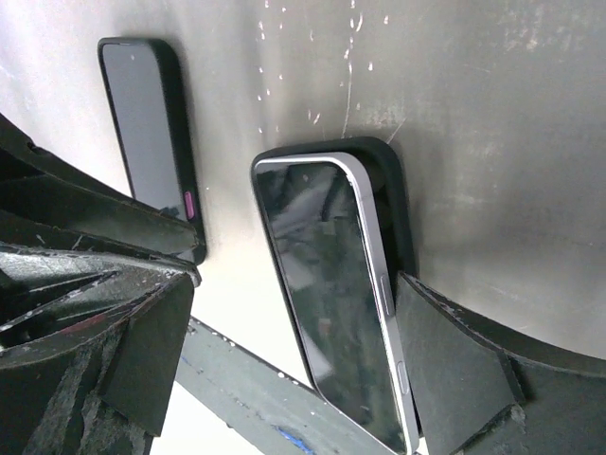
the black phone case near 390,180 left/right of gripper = Right.
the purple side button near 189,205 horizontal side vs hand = Left.
